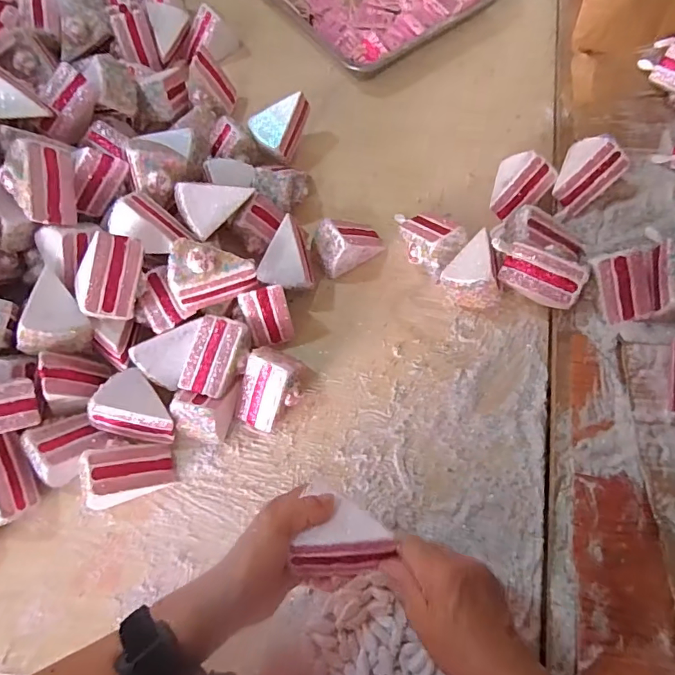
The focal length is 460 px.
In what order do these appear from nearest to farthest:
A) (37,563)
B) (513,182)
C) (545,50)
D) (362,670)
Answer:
(362,670) < (37,563) < (513,182) < (545,50)

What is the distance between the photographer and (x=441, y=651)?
0.320 meters

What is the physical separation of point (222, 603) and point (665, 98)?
0.897 metres

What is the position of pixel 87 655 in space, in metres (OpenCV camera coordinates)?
(-0.174, 0.221, 0.321)

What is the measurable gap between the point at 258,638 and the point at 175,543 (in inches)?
5.31

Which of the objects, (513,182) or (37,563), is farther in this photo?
(513,182)

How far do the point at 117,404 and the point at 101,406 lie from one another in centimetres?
1.6

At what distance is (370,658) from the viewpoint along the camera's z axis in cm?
46.0

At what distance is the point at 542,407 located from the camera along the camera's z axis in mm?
549

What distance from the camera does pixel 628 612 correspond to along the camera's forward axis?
458mm

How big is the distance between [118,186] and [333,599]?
1.814 feet

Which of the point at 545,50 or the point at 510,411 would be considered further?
the point at 545,50

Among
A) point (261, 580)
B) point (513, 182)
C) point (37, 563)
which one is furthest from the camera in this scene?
point (513, 182)

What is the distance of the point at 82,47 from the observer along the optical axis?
2.435 ft

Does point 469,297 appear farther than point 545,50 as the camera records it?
No

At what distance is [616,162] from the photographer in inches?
23.31

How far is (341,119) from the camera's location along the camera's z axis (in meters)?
0.745

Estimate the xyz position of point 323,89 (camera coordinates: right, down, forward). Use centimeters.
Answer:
(-2.4, -41.9, 77.9)

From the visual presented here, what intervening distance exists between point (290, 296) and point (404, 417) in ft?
0.719

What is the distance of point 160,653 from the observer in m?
0.320

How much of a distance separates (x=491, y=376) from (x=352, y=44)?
595 millimetres

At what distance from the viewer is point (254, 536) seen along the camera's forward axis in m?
0.360

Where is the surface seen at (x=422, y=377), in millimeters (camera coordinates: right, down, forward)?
(106, 50, 570)
